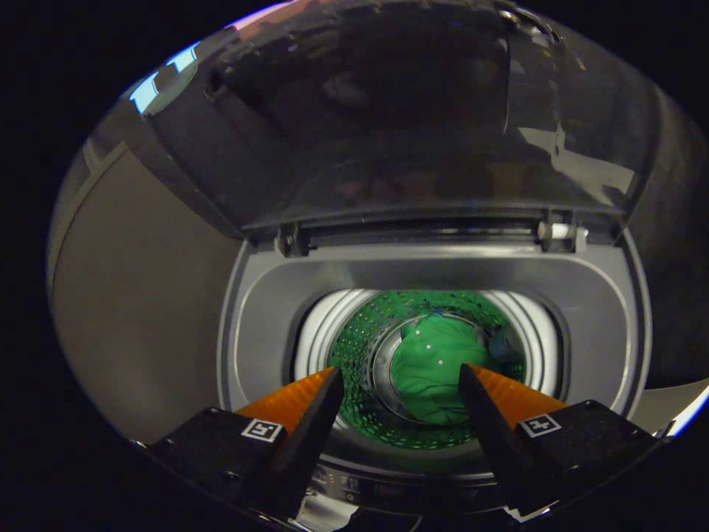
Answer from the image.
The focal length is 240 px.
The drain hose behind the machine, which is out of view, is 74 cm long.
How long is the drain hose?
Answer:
74 cm
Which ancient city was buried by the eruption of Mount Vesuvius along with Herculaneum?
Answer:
Pompeii
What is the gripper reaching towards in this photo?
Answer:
The open top of a washing machine
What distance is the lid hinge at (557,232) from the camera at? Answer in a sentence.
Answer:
The distance from the camera to the lid hinge at (557,232) is 14.4 cm.
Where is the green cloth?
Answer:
Inside the round drum
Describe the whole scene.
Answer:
A wide-angle camera looks down into an open machine with a raised dark lid and a round, perforated drum. A bundle of green fabric lies in the drum. Two gripper fingers with orange parts and black-and-white markers reach in from the bottom of the view.
